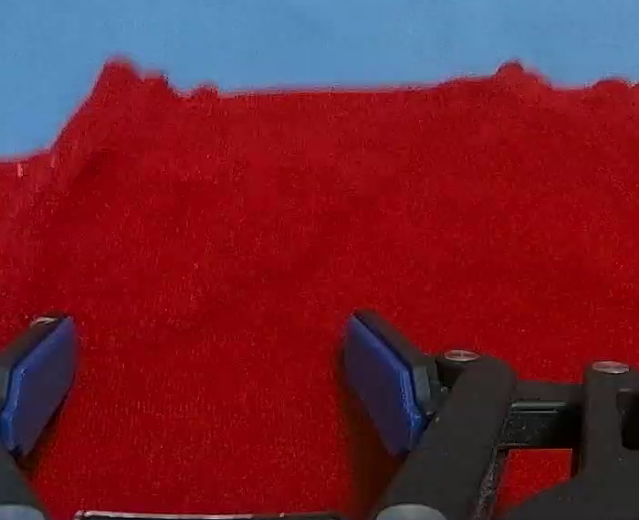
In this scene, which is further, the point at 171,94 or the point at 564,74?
the point at 564,74

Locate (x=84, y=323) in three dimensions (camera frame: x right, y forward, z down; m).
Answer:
(-0.059, 0.164, 0.017)

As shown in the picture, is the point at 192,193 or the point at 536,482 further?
the point at 192,193

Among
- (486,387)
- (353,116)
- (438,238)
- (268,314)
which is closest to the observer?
(486,387)

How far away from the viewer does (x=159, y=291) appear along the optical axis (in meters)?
0.175

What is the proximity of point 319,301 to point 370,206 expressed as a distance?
4.3 centimetres

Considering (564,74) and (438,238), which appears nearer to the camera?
(438,238)

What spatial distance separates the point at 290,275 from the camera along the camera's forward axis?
7.37 inches

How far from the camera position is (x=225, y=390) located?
161mm

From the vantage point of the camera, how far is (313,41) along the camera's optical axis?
0.274 metres

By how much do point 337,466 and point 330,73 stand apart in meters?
0.162

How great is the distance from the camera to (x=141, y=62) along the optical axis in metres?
0.241

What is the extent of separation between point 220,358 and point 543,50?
24.2 cm

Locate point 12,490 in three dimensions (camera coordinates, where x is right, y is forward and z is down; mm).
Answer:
(-32, 66, 26)

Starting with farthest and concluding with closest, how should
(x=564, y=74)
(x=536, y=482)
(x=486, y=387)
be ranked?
(x=564, y=74)
(x=536, y=482)
(x=486, y=387)

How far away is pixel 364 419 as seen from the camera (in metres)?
0.164

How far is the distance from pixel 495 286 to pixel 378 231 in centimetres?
4.0

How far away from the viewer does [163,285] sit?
0.176 metres

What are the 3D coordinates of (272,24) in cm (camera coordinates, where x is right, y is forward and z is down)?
(-1.9, 27.7, -10.1)

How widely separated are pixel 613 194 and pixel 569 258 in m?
0.049

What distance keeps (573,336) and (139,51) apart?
0.188m

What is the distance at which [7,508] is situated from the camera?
62 mm

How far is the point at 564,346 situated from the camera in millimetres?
191
